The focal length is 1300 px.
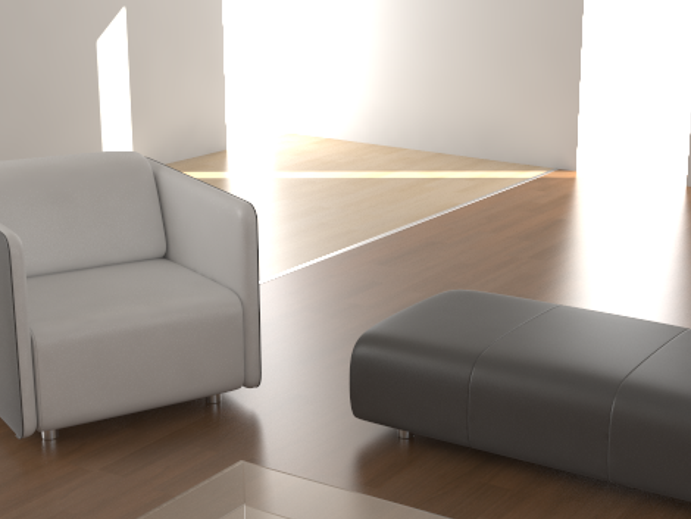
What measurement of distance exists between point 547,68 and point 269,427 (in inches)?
168

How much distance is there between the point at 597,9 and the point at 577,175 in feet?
3.29

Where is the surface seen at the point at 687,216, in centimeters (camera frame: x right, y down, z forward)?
(178, -22, 666)

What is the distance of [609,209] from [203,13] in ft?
9.19

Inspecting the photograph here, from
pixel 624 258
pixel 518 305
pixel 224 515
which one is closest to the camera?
pixel 224 515

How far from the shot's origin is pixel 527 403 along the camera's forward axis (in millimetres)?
3580

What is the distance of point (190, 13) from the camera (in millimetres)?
7894

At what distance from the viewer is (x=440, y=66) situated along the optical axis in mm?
8148

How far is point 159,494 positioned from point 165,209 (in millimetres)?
1239

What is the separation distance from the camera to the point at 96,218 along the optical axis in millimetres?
4455

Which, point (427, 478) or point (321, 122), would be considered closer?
point (427, 478)

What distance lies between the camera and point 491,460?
12.5 feet

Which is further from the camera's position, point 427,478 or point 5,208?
point 5,208

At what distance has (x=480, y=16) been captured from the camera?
791 cm

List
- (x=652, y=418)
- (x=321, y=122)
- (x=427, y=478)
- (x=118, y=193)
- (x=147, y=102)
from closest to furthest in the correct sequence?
(x=652, y=418) → (x=427, y=478) → (x=118, y=193) → (x=147, y=102) → (x=321, y=122)

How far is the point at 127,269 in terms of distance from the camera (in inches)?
174

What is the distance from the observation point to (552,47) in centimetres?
767

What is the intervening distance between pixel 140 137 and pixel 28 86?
2.88 ft

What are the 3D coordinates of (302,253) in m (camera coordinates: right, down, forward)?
(-0.19, -0.03, 6.00)

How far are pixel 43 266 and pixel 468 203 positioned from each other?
306 centimetres

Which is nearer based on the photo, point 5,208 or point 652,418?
point 652,418

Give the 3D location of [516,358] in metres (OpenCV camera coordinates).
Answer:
(0.48, 0.28, 3.66)

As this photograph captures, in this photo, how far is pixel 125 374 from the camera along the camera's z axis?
3977 mm
